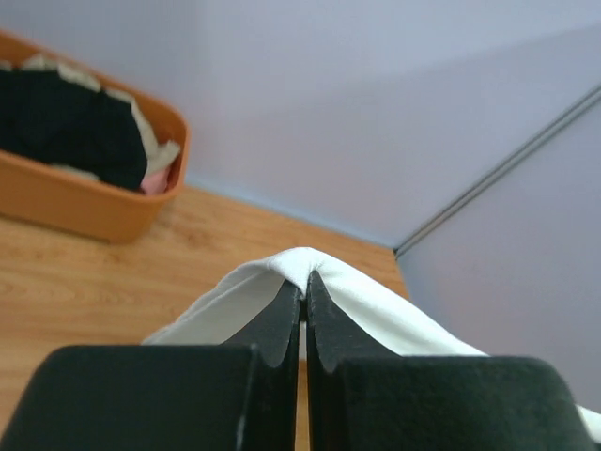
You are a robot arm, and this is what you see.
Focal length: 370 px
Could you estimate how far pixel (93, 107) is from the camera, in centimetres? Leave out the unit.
57

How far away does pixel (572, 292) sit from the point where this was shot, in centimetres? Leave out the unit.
82

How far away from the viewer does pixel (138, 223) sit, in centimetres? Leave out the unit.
63

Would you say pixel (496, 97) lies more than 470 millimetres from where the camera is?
Yep.

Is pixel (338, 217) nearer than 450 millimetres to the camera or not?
Nope.

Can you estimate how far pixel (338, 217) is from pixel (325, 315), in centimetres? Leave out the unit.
101

